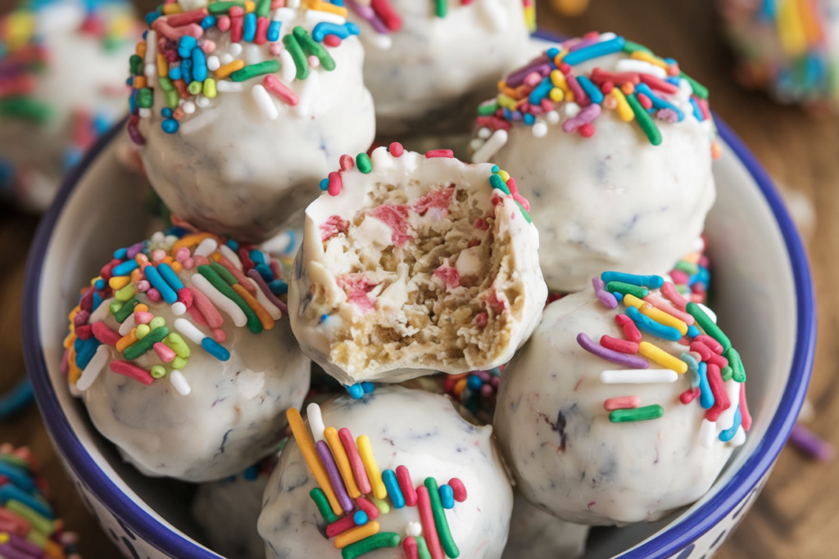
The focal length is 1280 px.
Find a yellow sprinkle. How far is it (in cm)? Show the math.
Position in the image: (312, 457)
Endpoints: (288, 408), (340, 516)
Apparent size = √((340 − 288)² + (516 − 408)²) = 120 px
Real size ≈ 1.8 cm
Distance from the camera = focal length × real size ÷ apparent size = 1280 × 1.8 ÷ 120 = 19.2 cm
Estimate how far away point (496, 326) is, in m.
0.183
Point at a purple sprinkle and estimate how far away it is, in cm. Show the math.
Position in the image: (612, 353)
Endpoints: (578, 340), (648, 367)
Apparent size = √((648 − 578)² + (367 − 340)²) = 75 px
Real size ≈ 1.1 cm
Distance from the camera = focal length × real size ÷ apparent size = 1280 × 1.1 ÷ 75 = 18.8 cm
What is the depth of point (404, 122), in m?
0.235
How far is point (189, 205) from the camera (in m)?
0.214
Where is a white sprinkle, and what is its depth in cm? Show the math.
Position in the image: (637, 376)
Endpoints: (600, 377), (678, 375)
Apparent size = √((678 − 600)² + (377 − 375)²) = 78 px
Real size ≈ 1.2 cm
Distance from the camera = focal length × real size ÷ apparent size = 1280 × 1.2 ÷ 78 = 19.7 cm
